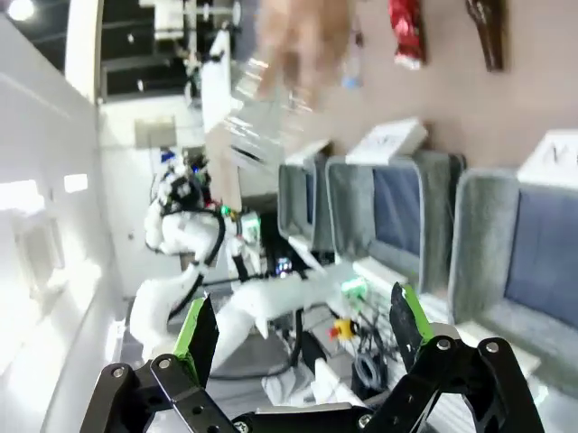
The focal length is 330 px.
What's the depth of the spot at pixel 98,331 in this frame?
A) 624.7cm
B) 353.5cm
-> B) 353.5cm
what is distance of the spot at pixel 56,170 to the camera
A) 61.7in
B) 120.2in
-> B) 120.2in
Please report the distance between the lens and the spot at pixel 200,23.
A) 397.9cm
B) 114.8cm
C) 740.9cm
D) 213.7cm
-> A) 397.9cm
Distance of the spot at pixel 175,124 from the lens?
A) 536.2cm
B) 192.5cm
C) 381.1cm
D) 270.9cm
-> A) 536.2cm
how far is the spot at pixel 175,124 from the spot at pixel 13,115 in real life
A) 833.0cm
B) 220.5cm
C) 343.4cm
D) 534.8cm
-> C) 343.4cm
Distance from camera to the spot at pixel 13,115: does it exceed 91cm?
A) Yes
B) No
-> A) Yes
